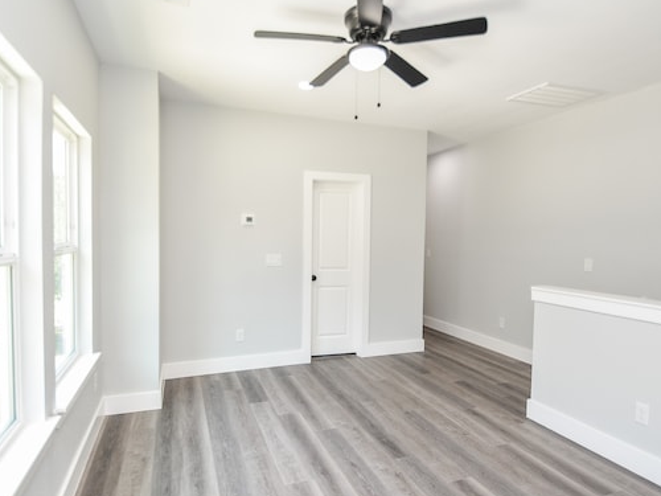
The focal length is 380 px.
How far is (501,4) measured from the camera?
7.05 ft

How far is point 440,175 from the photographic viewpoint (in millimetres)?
5838

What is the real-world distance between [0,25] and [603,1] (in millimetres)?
2826

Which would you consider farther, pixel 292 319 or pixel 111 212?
pixel 292 319

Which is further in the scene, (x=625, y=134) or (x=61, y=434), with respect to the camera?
(x=625, y=134)

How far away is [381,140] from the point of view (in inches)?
180

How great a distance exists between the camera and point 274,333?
13.8ft

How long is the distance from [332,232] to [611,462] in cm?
315

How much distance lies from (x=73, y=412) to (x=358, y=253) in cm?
311

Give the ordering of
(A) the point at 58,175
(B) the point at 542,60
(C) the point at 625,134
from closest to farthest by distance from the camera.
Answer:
(A) the point at 58,175, (B) the point at 542,60, (C) the point at 625,134

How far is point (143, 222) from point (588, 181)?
165 inches

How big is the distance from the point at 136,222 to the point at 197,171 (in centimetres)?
96

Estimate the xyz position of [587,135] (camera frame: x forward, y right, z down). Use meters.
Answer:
(3.81, 2.57, -1.12)

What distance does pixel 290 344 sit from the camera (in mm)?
4268

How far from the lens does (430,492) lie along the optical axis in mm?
2192

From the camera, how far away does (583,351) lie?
273 cm

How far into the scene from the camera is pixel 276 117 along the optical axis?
13.5 ft

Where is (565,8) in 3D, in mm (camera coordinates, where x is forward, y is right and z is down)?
(2175, 1340, -1366)

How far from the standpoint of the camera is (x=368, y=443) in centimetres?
270

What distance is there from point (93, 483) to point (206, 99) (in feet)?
10.5

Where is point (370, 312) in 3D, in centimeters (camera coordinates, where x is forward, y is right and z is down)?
(459, 49, 78)

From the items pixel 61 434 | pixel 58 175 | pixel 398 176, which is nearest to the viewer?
pixel 61 434

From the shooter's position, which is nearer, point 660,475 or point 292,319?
point 660,475
